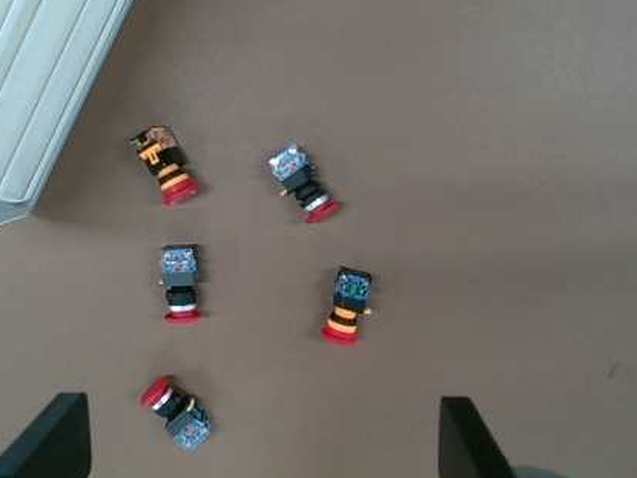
Operator: Find any red-capped buttons and give the pixel. It may not be in the frame, in which case answer "n/a".
Robot: (183, 418)
Operator: what depth is the spot at (221, 454) at
Answer in mm. A rough figure will do.
Robot: Relative to the camera, the spot at (221, 454) sits at a depth of 673 mm.
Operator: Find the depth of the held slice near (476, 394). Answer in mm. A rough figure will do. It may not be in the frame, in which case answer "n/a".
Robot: n/a
